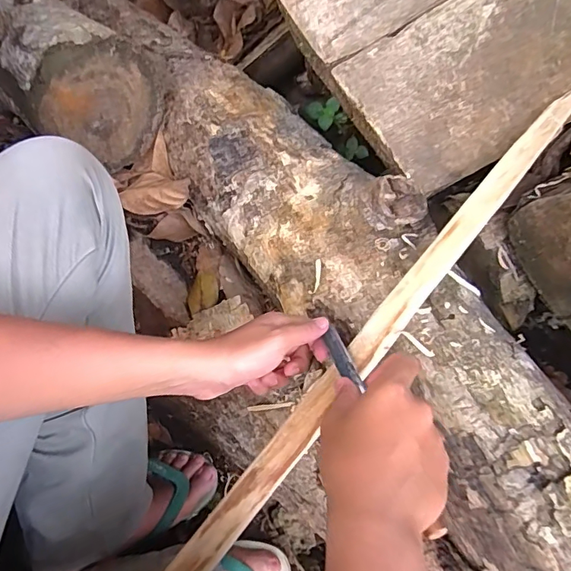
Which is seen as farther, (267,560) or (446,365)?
(267,560)

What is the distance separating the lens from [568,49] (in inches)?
20.92

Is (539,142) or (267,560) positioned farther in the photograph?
(267,560)

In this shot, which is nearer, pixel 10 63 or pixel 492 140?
pixel 492 140

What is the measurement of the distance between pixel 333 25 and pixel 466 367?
378 millimetres

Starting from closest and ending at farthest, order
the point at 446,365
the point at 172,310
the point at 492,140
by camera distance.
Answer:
the point at 446,365
the point at 492,140
the point at 172,310

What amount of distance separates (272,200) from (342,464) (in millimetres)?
354

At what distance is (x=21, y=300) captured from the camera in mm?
391

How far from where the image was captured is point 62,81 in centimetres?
57.8

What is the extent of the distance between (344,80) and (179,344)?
1.119 feet

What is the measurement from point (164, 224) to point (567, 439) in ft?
1.813

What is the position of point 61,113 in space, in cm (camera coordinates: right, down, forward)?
(-29.7, -22.7, 60.6)

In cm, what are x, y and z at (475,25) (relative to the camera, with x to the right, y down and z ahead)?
(19.5, -26.9, 52.3)

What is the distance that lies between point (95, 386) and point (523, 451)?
14.52 inches

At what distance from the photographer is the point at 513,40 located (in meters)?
0.529

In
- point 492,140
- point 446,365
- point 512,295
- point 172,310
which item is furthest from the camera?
point 512,295

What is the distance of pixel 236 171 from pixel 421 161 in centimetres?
22.7

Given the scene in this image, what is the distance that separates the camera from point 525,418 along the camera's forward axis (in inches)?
17.32

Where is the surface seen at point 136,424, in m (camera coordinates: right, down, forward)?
(-0.175, 0.163, 0.528)

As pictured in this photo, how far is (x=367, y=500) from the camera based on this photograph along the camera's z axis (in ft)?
0.916

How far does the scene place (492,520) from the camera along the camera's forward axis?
16.25 inches

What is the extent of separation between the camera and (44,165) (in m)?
0.411

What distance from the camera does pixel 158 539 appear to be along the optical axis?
56.4 cm
